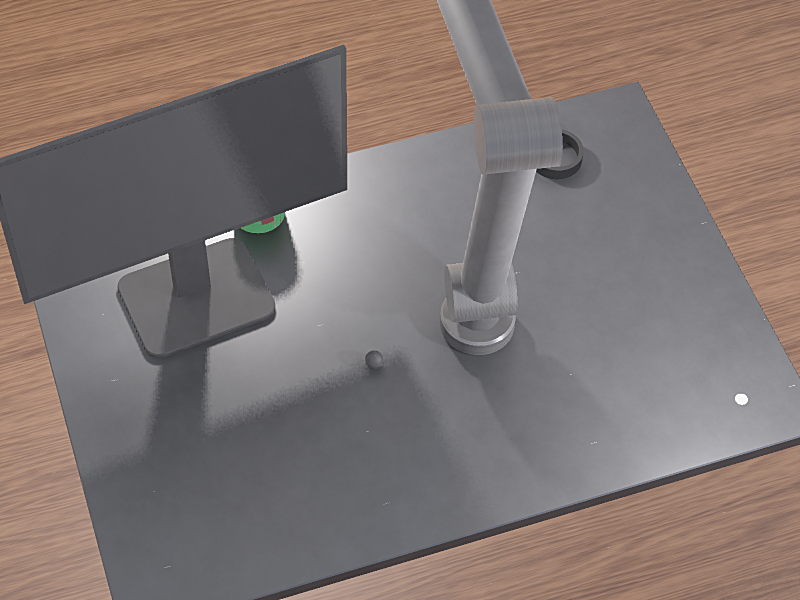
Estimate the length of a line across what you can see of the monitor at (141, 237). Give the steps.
Real size ≈ 52.5 cm
Opposite edges: (17, 279), (346, 170)
Apparent size = √((346 - 17)² + (279 - 170)²) = 347 px
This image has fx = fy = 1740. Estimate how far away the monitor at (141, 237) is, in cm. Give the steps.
Depth = focal length · real size / apparent size = 1740 · 52.5 / 347 = 263.3 cm
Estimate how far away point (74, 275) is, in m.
2.593
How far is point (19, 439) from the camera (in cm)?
364.1
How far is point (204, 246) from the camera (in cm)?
269.7
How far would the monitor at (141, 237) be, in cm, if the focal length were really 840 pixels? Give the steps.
Depth = focal length · real size / apparent size = 840 · 52.5 / 347 = 127.1 cm
